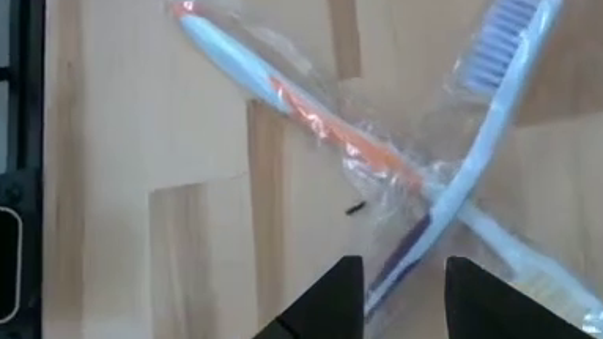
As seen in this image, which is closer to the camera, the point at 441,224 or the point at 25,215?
the point at 441,224

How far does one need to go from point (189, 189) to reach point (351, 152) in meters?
0.06

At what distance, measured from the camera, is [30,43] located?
24.0 cm

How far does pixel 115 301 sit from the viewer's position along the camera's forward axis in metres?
0.20

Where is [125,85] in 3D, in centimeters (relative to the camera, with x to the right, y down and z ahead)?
(-6.9, -3.3, 21.1)

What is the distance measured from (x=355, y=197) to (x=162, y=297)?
80 millimetres

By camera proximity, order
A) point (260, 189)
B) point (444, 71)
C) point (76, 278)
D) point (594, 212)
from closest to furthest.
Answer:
point (594, 212) < point (444, 71) < point (260, 189) < point (76, 278)

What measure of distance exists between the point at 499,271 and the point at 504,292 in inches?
2.38

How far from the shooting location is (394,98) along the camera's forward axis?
0.16m

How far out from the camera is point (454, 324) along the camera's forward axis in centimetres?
9.1

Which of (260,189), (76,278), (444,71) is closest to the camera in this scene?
(444,71)

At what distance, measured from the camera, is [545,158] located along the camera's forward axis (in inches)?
5.34

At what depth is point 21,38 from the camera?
24.4 centimetres

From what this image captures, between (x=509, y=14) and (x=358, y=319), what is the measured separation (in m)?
0.10

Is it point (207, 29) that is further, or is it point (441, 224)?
point (207, 29)

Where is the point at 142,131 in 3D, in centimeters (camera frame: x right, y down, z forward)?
(-6.0, -1.4, 20.3)

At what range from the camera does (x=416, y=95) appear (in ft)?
0.51

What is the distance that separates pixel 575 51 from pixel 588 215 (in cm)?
4.6

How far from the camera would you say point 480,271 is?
0.300 feet

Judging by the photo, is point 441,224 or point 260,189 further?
point 260,189

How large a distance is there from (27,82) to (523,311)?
231 mm

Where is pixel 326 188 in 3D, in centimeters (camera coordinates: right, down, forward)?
(0.9, 0.6, 16.5)

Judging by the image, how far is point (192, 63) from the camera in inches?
7.77
